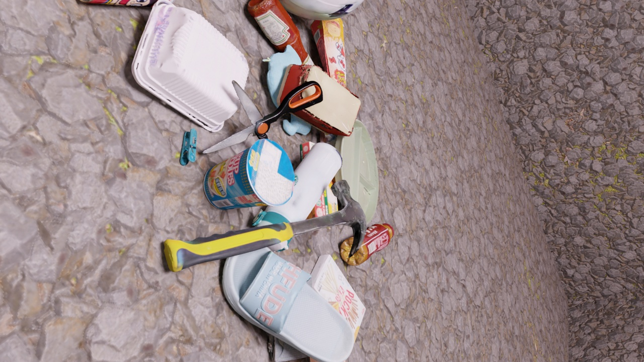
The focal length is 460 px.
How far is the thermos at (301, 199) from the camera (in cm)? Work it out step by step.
Edges: (335, 148), (270, 248)
True span across the view ≈ 20.5 cm
Span in the image = √((335 - 270)² + (248 - 148)²) = 119 px
Distance from the camera = focal length × true span / span in the image = 460 × 20.5 / 119 = 79.2 cm
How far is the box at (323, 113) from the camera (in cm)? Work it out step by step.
Edges: (283, 76), (355, 121)
True span across the view ≈ 15.8 cm
Span in the image = √((355 - 283)² + (121 - 76)²) = 85 px
Distance from the camera = focal length × true span / span in the image = 460 × 15.8 / 85 = 85.5 cm
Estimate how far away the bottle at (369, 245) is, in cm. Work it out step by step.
Edges: (341, 258), (393, 229)
True span across the view ≈ 12.9 cm
Span in the image = √((393 - 341)² + (258 - 229)²) = 60 px
Distance from the camera = focal length × true span / span in the image = 460 × 12.9 / 60 = 98.9 cm
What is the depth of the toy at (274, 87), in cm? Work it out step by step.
Edges: (286, 45), (303, 135)
True span across the view ≈ 17.3 cm
Span in the image = √((303 - 286)² + (135 - 45)²) = 92 px
Distance from the camera = focal length × true span / span in the image = 460 × 17.3 / 92 = 86.5 cm
